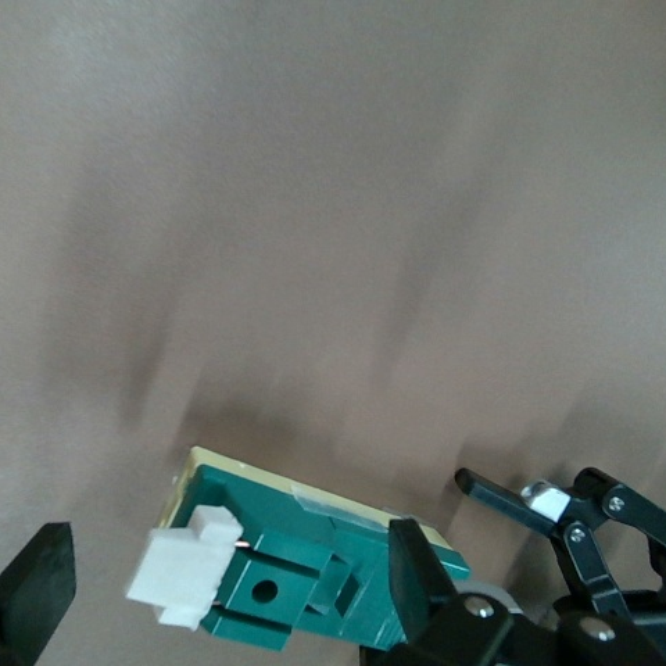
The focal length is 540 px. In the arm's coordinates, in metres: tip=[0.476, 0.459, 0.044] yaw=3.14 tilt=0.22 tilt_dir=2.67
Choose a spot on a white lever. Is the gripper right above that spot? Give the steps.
White lever: pixel (183, 566)
Going straight down, the gripper lands at: (231, 530)
Error right in the picture ≈ -0.015 m
Error up in the picture ≈ -0.008 m
Picture right, in the arm's axes = (cos(yaw), sin(yaw)) = (cos(3.14), sin(3.14)) = (-1.000, 0.002)
Picture up, in the arm's axes = (-sin(yaw), cos(yaw)) = (-0.002, -1.000)
Move = error right · picture right + error up · picture up = -0.015 · (-1.000, 0.002) + (-0.008) · (-0.002, -1.000) = (0.015, 0.008) m
Goal = tip + move = (0.476, 0.459) + (0.015, 0.008) = (0.491, 0.467) m
Distance to move = √(0.015² + 0.008²) = 0.017 m
Lined up (within 0.02 m)? 0.017 < 0.02, so yes
